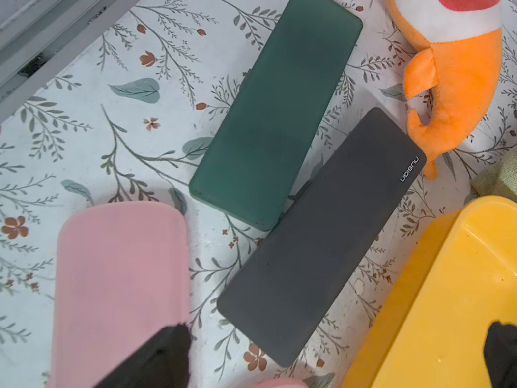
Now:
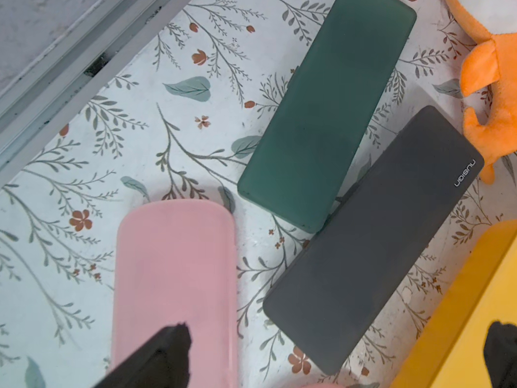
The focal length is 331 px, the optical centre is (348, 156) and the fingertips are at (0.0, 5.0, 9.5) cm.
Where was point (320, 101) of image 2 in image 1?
[272, 102]
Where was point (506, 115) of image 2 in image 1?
[445, 116]
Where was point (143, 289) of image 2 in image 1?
[88, 297]
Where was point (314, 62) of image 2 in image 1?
[266, 65]
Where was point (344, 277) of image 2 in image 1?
[298, 272]
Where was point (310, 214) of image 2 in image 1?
[264, 213]
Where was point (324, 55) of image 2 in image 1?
[276, 59]
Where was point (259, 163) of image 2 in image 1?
[211, 164]
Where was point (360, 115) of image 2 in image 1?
[312, 117]
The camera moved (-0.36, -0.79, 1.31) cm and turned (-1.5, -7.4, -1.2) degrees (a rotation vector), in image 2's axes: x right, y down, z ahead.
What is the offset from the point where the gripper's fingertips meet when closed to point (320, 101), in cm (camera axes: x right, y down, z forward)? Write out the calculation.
In image 1: (272, 102)
Lens distortion: small
Without the rotation = (272, 102) rotated by (1.5, 7.4, 1.2) degrees = (317, 93)
Parallax in y = 93 - 101 = -8 px, too small to triangulate
Depth ≈ 25.2 cm
Right of the camera ≈ -2.1 cm
Down from the camera ≈ -4.0 cm
Offset = (right, down, depth) - fingertips = (-2.1, -4.0, 25.2) - (0.0, 5.0, 9.5) = (-2.1, -9.0, 15.7) cm
Would the fingertips close on that exact spot? no
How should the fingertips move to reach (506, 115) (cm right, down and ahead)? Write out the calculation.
In image 1: (445, 116)
Lens distortion: small, but non-square pixels can throw off triangulation
Depth ≈ 27.6 cm
Right of the camera ≈ 13.4 cm
Down from the camera ≈ -3.2 cm
Offset = (right, down, depth) - fingertips = (13.4, -3.2, 27.6) - (0.0, 5.0, 9.5) = (13.4, -8.2, 18.1) cm
Would the fingertips close on that exact spot? no
